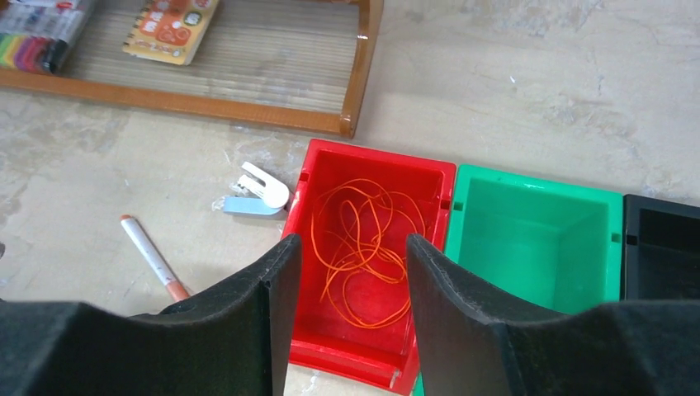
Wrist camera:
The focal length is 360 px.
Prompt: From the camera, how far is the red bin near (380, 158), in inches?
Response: around 11.3 in

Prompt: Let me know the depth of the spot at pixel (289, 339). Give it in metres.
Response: around 0.120 m

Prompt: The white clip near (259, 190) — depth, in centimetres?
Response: around 34.9 cm

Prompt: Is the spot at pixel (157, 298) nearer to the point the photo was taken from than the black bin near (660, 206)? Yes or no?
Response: no

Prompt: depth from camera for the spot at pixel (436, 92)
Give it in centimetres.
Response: around 38.6 cm

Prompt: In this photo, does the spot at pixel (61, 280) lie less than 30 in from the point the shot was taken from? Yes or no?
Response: yes

